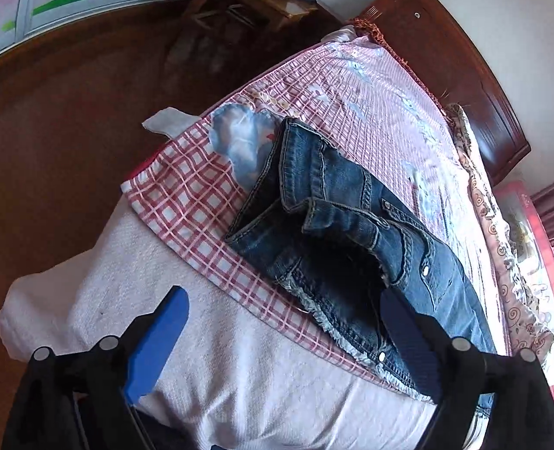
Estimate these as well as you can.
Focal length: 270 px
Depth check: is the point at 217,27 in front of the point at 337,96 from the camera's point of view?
no
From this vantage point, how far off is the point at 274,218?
0.189 m
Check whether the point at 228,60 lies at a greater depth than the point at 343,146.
yes
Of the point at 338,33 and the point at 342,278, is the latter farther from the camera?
no
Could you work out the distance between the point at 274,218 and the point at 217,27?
1.240 m
